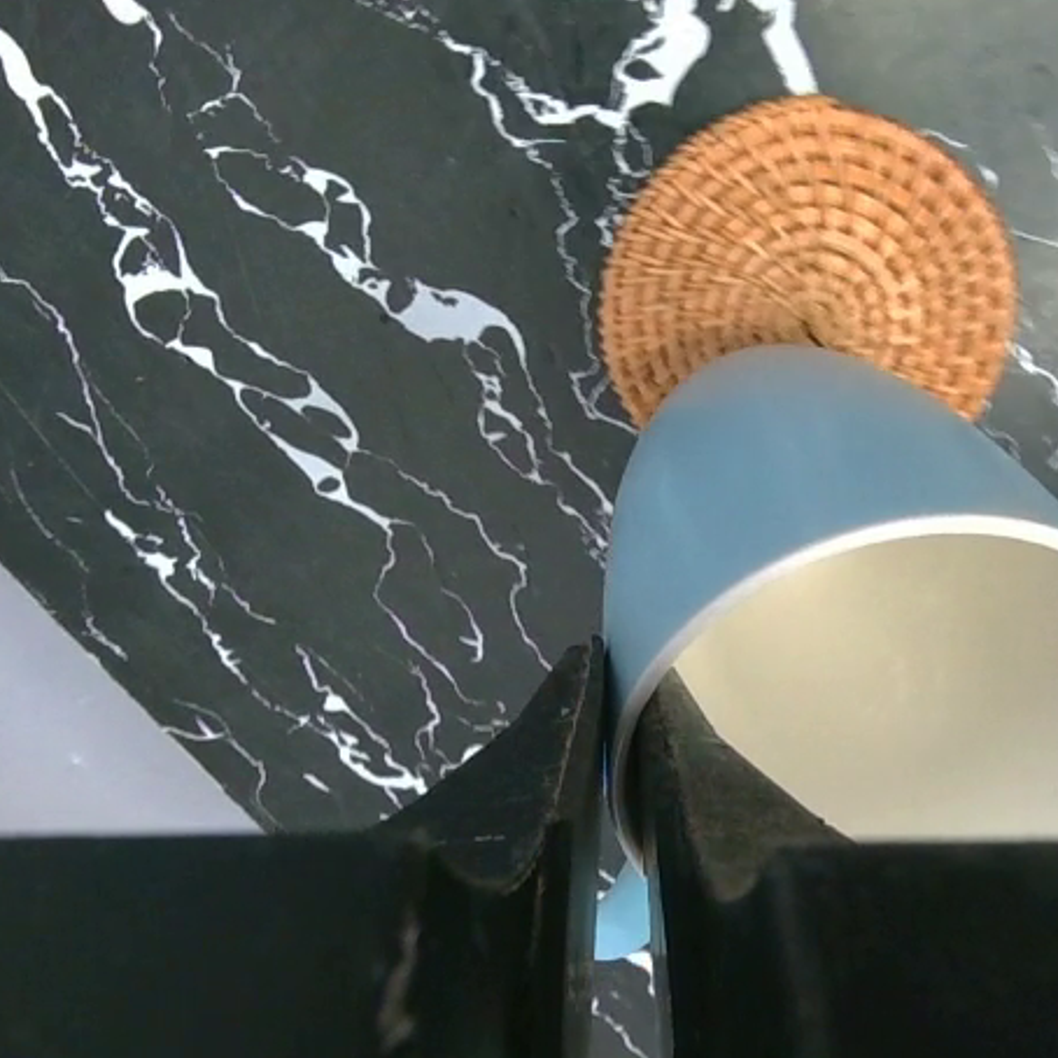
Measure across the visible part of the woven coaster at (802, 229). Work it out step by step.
True size ≈ 9.4 cm
Edges: (607, 263), (1013, 254)
Apparent size = √((1013 - 607)² + (263 - 254)²) = 406 px
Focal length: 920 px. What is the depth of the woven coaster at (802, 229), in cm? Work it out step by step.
Distance = focal length · true size / apparent size = 920 · 9.4 / 406 = 21.3 cm
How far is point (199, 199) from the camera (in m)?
0.23
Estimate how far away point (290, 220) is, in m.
0.23
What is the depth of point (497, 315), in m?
0.23
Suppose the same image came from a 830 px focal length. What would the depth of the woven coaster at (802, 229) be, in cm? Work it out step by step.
Distance = focal length · true size / apparent size = 830 · 9.4 / 406 = 19.2 cm
